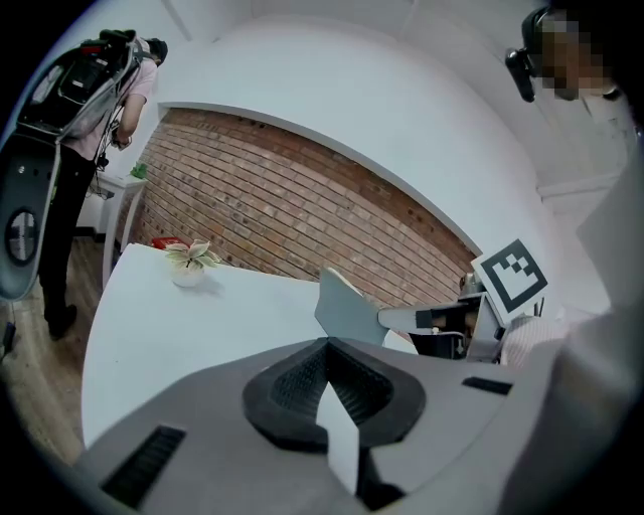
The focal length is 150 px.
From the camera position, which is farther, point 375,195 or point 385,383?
point 375,195

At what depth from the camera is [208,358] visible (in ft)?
0.46

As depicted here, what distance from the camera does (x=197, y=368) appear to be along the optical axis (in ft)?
0.39

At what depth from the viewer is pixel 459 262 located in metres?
0.87

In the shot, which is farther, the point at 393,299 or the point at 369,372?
the point at 393,299

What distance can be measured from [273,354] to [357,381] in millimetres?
51

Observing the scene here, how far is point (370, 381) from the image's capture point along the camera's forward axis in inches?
2.45

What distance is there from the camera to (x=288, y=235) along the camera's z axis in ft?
2.70

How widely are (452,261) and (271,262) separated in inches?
46.71

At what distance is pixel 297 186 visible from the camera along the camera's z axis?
0.80 metres

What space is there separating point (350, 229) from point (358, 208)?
0.431 feet

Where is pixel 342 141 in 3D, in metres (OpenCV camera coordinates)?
(0.096, -0.603, 0.657)

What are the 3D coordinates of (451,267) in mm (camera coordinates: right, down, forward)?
(884, 53, 873)

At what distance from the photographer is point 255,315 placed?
27.6cm

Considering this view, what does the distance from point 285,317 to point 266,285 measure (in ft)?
0.48

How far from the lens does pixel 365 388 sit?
6.5 cm
